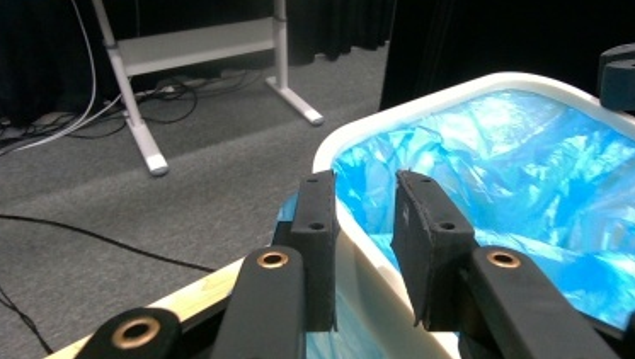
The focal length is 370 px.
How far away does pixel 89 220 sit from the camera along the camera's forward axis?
1290mm

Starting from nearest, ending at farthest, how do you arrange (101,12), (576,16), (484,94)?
(484,94) → (576,16) → (101,12)

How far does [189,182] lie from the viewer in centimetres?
144.7

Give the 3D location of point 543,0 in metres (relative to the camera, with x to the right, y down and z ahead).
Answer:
(0.653, -0.516, 1.041)

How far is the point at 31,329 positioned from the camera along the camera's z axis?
100.7 centimetres

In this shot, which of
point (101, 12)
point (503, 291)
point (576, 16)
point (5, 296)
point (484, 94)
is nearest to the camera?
point (503, 291)

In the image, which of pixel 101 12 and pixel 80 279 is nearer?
pixel 80 279

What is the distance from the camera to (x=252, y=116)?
180.5 cm

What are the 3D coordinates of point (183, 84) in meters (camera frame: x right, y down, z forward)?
(-0.705, -0.500, 1.966)

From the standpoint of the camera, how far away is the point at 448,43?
129.5 centimetres

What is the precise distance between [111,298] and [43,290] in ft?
0.66

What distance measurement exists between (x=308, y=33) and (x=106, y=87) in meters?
1.11

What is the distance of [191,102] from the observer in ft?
6.13

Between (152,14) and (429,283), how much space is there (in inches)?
75.05

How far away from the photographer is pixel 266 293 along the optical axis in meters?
0.06

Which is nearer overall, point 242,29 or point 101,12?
point 101,12

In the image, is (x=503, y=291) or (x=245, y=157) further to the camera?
(x=245, y=157)

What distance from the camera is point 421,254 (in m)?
0.08

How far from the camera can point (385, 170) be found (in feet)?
0.52

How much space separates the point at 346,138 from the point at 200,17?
1.86m

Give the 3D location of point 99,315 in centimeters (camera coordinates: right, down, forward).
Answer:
(-60.9, 38.1, 104.3)

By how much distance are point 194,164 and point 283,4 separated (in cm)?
83.8

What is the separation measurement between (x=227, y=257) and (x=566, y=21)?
1.22 meters
